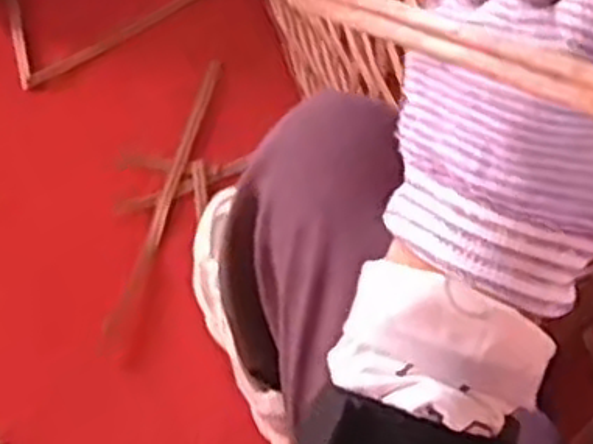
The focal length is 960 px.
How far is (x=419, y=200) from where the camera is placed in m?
0.282

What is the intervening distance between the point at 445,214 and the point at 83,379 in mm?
636

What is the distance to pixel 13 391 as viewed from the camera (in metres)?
0.857

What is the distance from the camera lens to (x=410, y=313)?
269 millimetres

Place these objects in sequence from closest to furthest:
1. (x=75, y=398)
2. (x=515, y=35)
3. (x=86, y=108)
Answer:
(x=515, y=35) → (x=75, y=398) → (x=86, y=108)

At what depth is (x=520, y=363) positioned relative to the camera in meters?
0.268

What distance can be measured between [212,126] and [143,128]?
65mm

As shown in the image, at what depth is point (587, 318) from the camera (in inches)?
33.27

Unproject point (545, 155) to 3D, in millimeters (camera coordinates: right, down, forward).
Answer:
(66, -18, 249)

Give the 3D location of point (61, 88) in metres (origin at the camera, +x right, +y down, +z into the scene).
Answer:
(-0.230, -0.132, 0.960)

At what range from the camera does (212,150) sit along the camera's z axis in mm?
919

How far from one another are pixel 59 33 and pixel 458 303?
0.798m

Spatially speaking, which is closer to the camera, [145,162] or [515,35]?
[515,35]

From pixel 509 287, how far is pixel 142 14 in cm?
78.6

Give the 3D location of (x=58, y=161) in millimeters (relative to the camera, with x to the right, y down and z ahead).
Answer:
(-223, -58, 925)

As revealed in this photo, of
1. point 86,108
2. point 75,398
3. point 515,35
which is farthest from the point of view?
point 86,108

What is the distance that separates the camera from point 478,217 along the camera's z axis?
0.266m

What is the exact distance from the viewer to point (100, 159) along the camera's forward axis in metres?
0.920

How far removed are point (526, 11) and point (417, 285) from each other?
0.081m

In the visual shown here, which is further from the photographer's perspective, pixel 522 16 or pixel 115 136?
pixel 115 136

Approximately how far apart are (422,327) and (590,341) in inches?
24.43

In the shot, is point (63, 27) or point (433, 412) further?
point (63, 27)

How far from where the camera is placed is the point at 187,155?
36.05 inches
